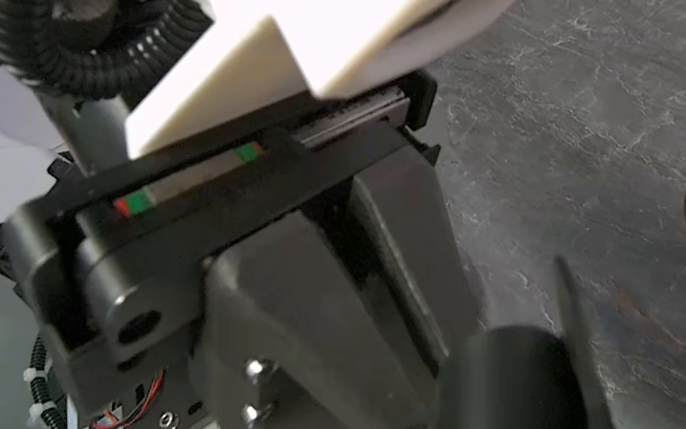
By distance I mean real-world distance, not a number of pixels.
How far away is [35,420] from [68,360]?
429 mm

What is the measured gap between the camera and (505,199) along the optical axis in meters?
0.43

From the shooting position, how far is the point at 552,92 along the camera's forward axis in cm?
46.9

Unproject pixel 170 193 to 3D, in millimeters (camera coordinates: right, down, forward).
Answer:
(-32, -5, 120)

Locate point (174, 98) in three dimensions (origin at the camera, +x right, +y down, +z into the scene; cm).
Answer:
(-3.0, -2.0, 10.9)

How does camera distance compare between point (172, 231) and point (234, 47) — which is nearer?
point (234, 47)

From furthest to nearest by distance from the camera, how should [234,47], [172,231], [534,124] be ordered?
[534,124] → [172,231] → [234,47]

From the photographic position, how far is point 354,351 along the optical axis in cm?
11.5

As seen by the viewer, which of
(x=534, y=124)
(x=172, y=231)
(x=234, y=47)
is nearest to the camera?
(x=234, y=47)

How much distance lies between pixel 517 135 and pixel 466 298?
0.36 meters

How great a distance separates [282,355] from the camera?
0.12 meters

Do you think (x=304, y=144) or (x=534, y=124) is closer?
(x=304, y=144)

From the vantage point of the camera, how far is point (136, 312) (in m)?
0.11

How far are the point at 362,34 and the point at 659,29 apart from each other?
1.638 ft

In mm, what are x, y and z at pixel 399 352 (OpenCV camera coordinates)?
(13, 25, 120)

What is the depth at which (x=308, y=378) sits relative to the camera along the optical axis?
0.379ft

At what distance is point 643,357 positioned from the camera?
33.0 centimetres

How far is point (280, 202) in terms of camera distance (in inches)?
4.82

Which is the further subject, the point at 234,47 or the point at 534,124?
the point at 534,124

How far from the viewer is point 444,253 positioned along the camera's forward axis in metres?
0.13

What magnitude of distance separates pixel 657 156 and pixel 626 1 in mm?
184

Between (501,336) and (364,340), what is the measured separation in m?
0.04
